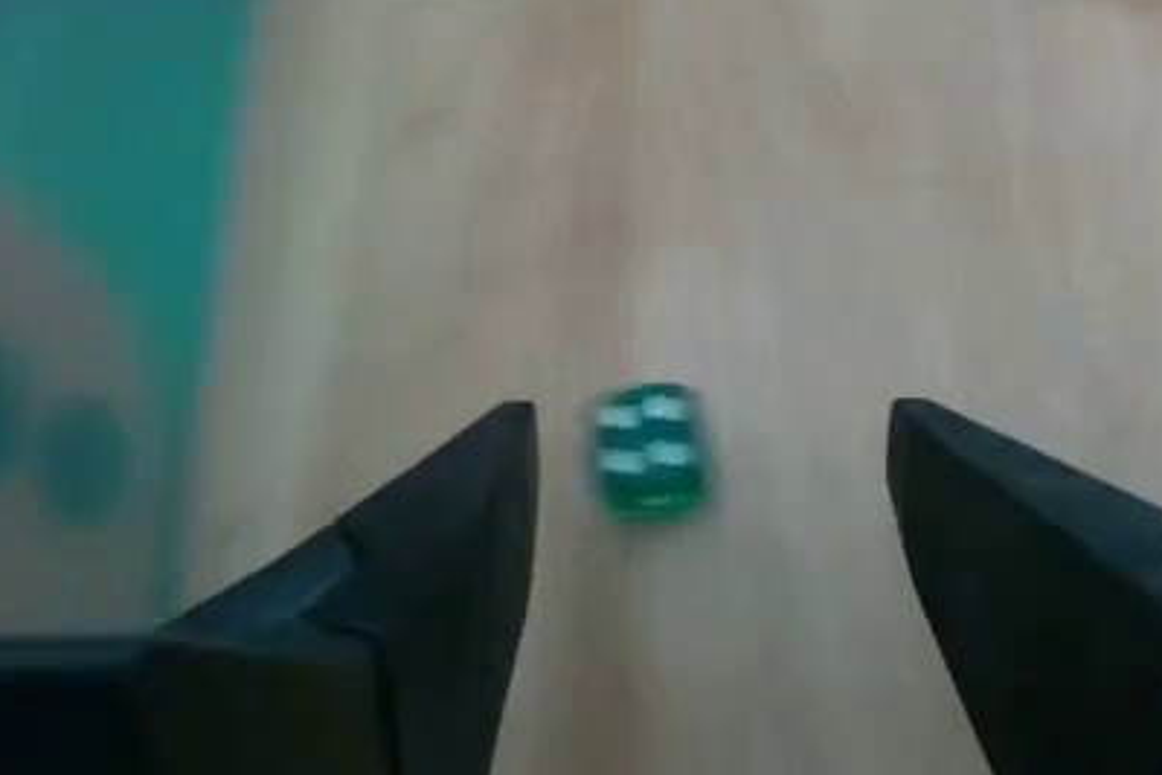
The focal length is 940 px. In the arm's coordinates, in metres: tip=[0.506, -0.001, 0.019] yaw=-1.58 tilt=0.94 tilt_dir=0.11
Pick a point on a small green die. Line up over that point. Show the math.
Small green die: at (649, 451)
Where the gripper would land: (722, 472)
Offset right in the image ≈ -0.009 m
Offset up in the image ≈ 0.002 m
Image right, in the arm's axes = (cos(yaw), sin(yaw)) = (cos(-1.58), sin(-1.58)) = (-0.009, -1.000)
Image up, in the arm's axes = (-sin(yaw), cos(yaw)) = (1.000, -0.009)
Move = offset right × image right + offset up × image up = -0.009 × (-0.009, -1.000) + 0.002 × (1.000, -0.009) = (0.002, 0.009) m
Goal = tip + move = (0.506, -0.001) + (0.002, 0.009) = (0.508, 0.008) m
Distance to move = √(0.002² + 0.009²) = 0.009 m
Lined up before moving (within 0.02 m)? 0.009 < 0.02, so yes
